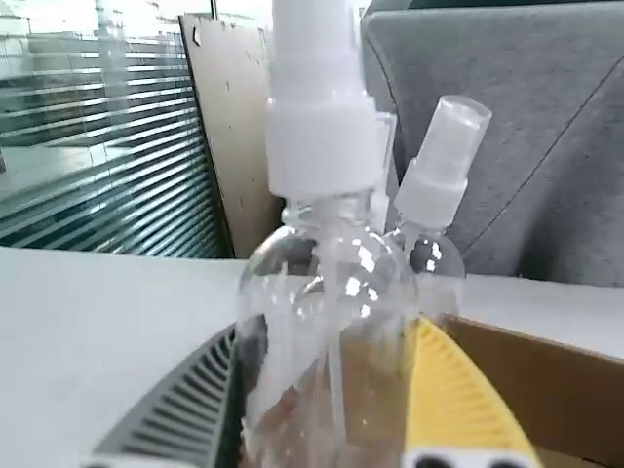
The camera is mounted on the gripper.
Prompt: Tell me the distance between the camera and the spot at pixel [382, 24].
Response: 329 millimeters

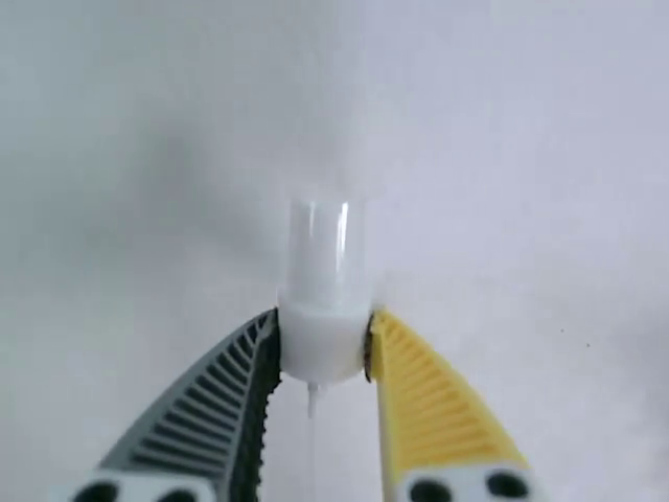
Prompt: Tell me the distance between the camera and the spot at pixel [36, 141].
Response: 157 millimeters

